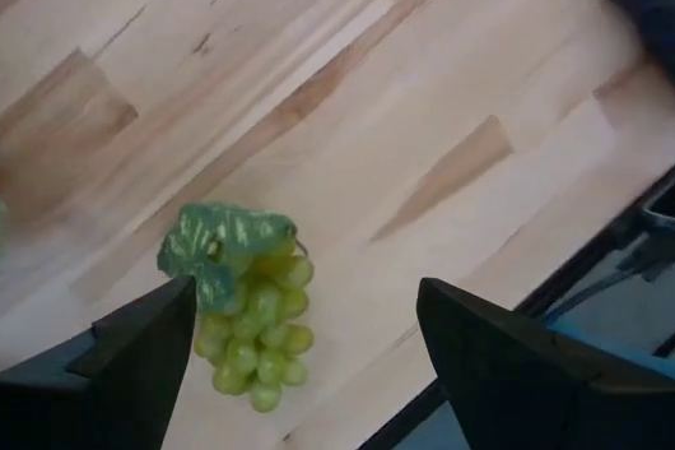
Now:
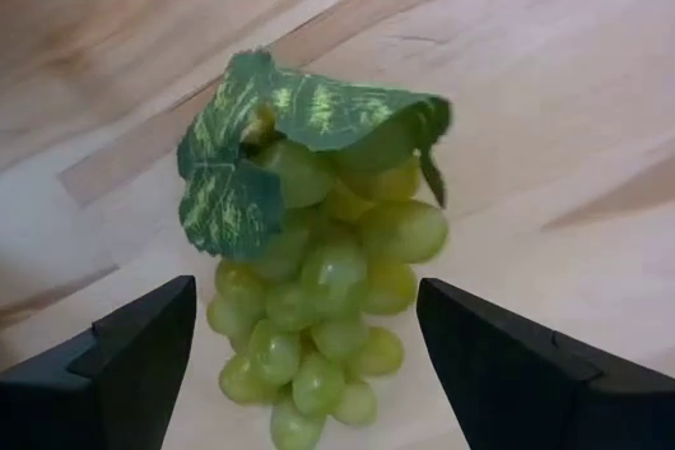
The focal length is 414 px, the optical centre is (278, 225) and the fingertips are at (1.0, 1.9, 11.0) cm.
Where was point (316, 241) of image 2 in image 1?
[251, 289]
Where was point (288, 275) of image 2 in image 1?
[241, 310]
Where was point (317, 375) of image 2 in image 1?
[269, 361]
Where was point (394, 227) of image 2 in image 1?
[286, 274]
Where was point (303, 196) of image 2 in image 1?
[240, 270]
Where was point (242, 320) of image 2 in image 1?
[220, 344]
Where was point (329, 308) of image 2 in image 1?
[266, 320]
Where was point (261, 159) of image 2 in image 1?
[216, 259]
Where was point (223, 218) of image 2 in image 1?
[202, 291]
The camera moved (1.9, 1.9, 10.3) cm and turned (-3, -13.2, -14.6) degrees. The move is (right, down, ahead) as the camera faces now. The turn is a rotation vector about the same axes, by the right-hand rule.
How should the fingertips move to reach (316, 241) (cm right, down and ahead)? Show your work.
In image 1: (251, 289)
Lens distortion: small
Without the rotation = (251, 289) rotated by (3, 13.2, 14.6) degrees = (333, 271)
Parallax in y = 271 - 241 = 30 px
Pixels from centre = 271 - 225 = 46 px
Depth = (focal length × move down - pixels from centre × move ahead) / parallax = (414 × 1.9 - 46 × 10.3) / 30 = (786.6 - 473.8) / 30 = 312.8 / 30 = 10.4 cm
Right of the camera = (x - centre x) × depth / focal length = (316 - 278) × 10.4 / 414 = 1.0 cm
Down from the camera = (y - centre y) × depth / focal length = (241 - 225) × 10.4 / 414 = 0.4 cm
From the fingertips = (right, down, depth) - fingertips = (1.0, 0.4, 10.4) - (1.0, 1.9, 11.0) = (0.0, -1.5, -0.6) cm
Would the fingertips close on that exact spot? maybe
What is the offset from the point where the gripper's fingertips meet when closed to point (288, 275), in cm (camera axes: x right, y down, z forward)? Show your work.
In image 1: (241, 310)
Lens distortion: small, but there's too little parallax to triangulate reliably
Depth by eye ≈ 11.2 cm
Right of the camera = (x - centre x) × depth / focal length = (288 - 278) × 11.2 / 414 = 0.3 cm
Down from the camera = (y - centre y) × depth / focal length = (275 - 225) × 11.2 / 414 = 1.4 cm
From the fingertips = (right, down, depth) - fingertips = (0.3, 1.4, 11.2) - (1.0, 1.9, 11.0) = (-0.7, -0.5, 0.2) cm
Would the fingertips close on that exact spot? yes
